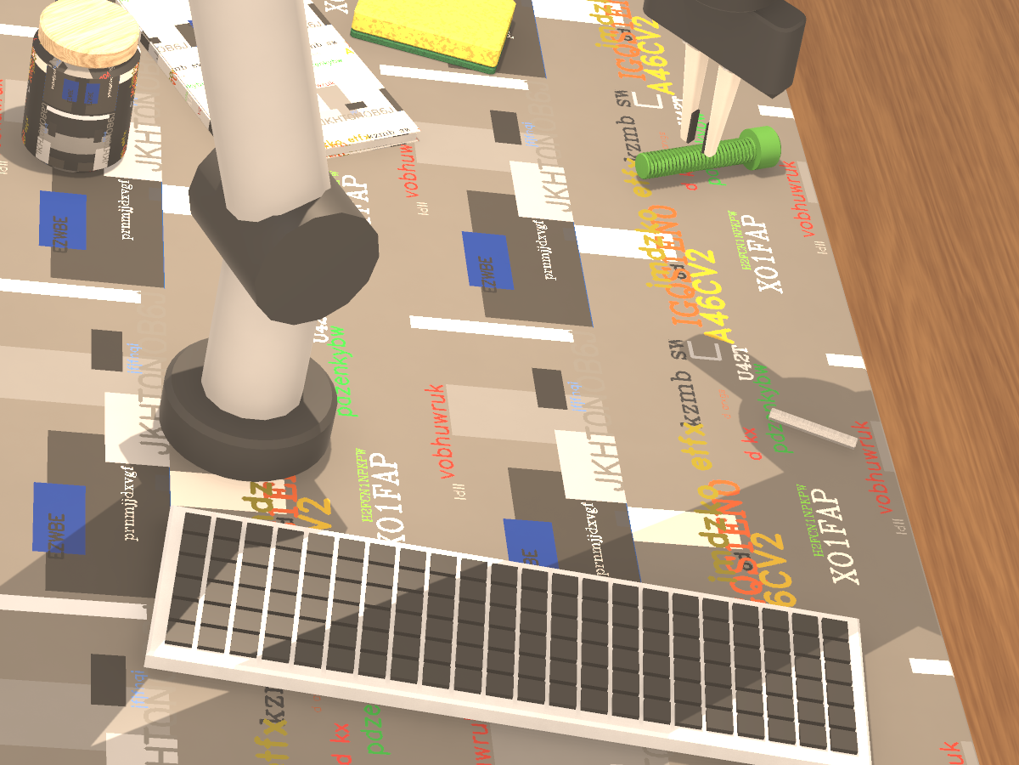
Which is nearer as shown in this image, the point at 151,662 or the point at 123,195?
the point at 151,662

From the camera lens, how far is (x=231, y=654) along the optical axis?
1.815 metres

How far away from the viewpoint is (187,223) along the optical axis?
84.21 inches

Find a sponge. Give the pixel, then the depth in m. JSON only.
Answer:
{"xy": [438, 29], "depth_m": 2.340}

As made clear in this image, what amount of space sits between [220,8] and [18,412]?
362 millimetres

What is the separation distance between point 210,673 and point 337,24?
706 millimetres

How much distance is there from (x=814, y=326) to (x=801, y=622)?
1.065ft

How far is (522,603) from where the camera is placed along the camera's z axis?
189.3 centimetres

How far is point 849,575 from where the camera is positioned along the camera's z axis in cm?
199.7

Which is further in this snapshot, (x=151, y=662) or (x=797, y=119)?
(x=797, y=119)

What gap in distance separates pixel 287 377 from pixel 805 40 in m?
1.843

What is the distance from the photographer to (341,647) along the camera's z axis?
6.022ft

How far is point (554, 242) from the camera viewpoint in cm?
220.6

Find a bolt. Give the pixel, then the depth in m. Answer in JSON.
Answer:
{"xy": [729, 152], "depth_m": 2.297}

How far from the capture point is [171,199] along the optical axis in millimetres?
2156

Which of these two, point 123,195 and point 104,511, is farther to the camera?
point 123,195

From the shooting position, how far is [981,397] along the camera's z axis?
3207mm

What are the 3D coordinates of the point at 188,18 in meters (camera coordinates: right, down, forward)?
(-0.238, -0.270, 2.311)

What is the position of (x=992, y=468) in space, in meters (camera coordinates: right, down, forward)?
(0.483, 0.086, 3.121)
